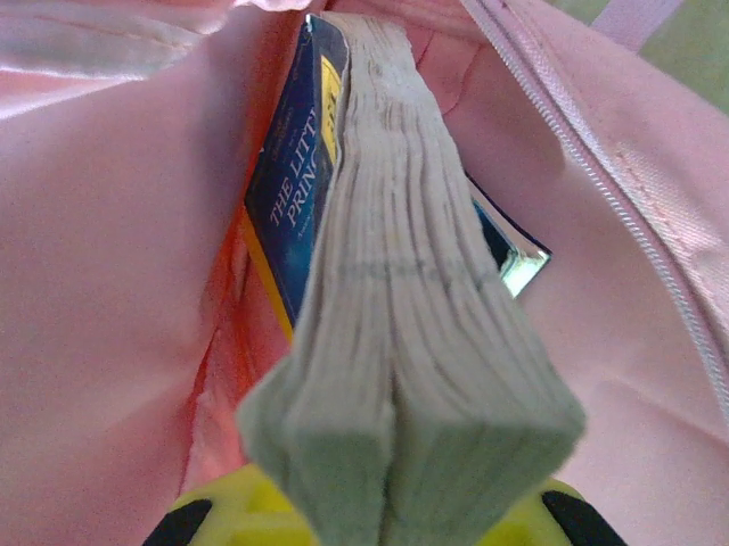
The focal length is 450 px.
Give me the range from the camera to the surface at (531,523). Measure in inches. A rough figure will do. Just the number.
2

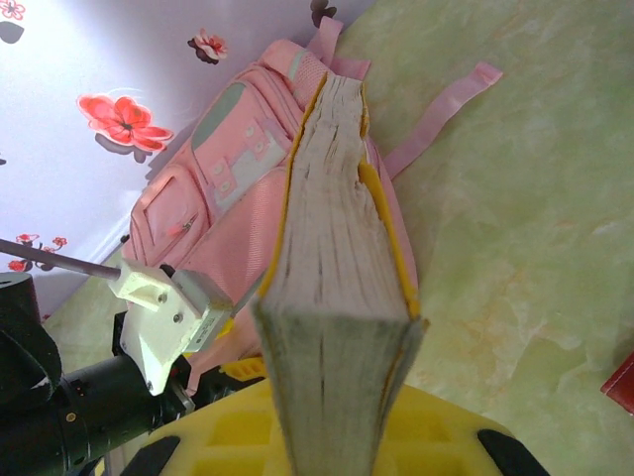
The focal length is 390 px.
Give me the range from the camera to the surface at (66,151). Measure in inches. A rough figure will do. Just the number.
20

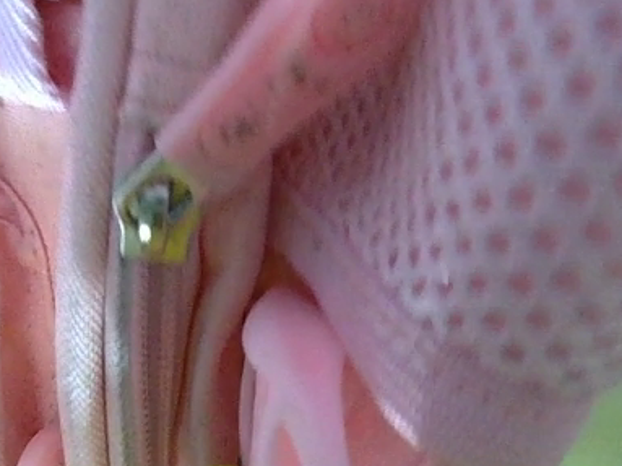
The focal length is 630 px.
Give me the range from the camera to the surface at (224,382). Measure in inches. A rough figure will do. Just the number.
4

